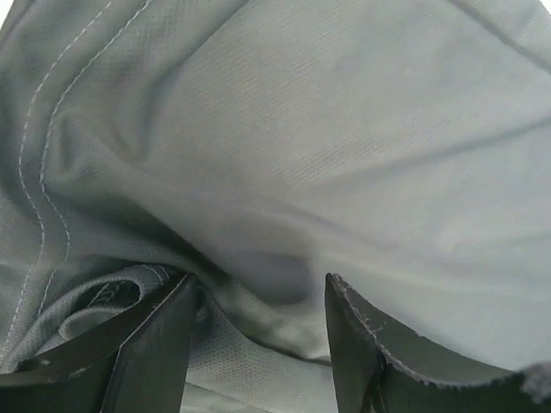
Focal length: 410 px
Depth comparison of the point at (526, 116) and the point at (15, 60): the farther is the point at (526, 116).
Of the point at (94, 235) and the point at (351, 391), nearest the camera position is the point at (351, 391).
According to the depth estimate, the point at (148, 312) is 4.0 in from the camera.
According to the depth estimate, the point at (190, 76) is 5.0 in from the camera.
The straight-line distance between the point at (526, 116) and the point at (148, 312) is 6.9 in.
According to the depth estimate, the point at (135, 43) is 4.5 in from the camera.
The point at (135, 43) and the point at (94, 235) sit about 2.4 in from each other.
